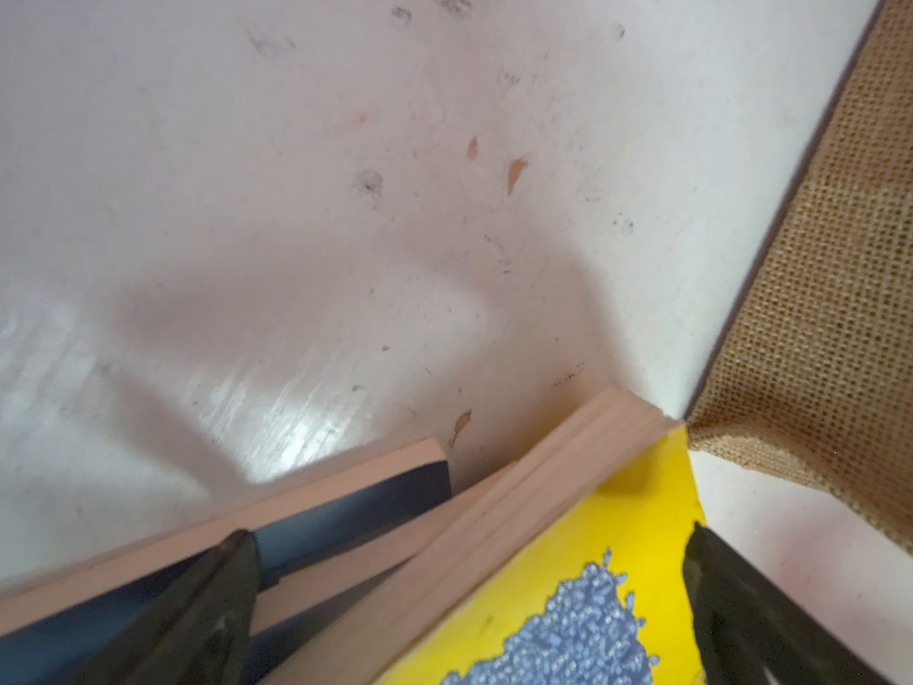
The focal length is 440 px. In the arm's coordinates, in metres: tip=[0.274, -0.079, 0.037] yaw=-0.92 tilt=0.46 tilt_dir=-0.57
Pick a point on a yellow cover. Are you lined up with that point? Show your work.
Yellow cover: pixel (563, 597)
Going straight down, the gripper lands at: (432, 493)
Offset right in the image ≈ 0.021 m
Offset up in the image ≈ -0.012 m
Image right, in the arm's axes = (cos(yaw), sin(yaw)) = (cos(-0.92), sin(-0.92)) = (0.606, -0.796)
Image up, in the arm's axes = (-sin(yaw), cos(yaw)) = (0.796, 0.606)
Move = offset right · image right + offset up · image up = 0.021 · (0.606, -0.796) + (-0.012) · (0.796, 0.606) = (0.003, -0.024) m
Target = tip + move = (0.274, -0.079) + (0.003, -0.024) = (0.277, -0.103) m
Length of the move = √(0.003² + (-0.024)²) = 0.024 m
Lined up (within 0.02 m)? 0.024 ≥ 0.02, so no
